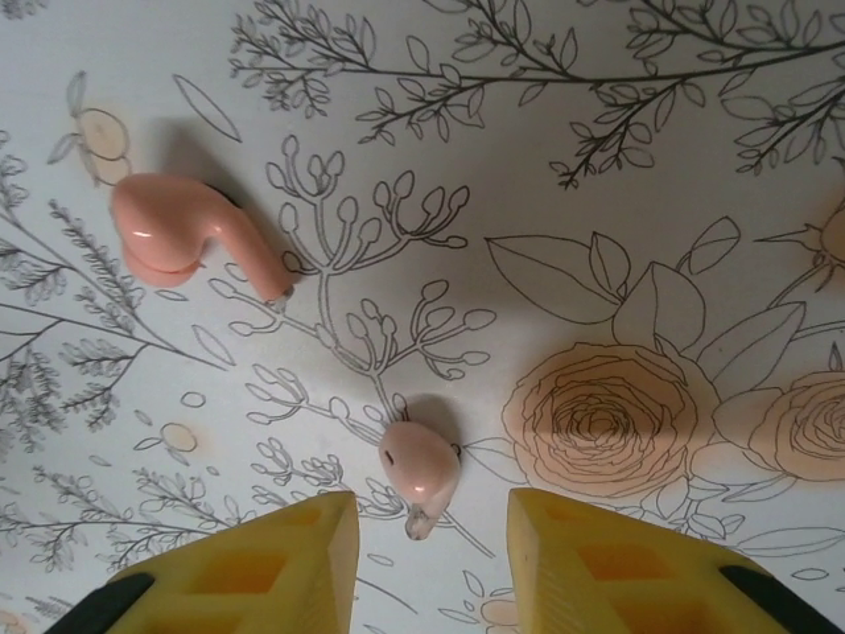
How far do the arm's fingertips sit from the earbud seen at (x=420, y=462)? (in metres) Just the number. 0.012
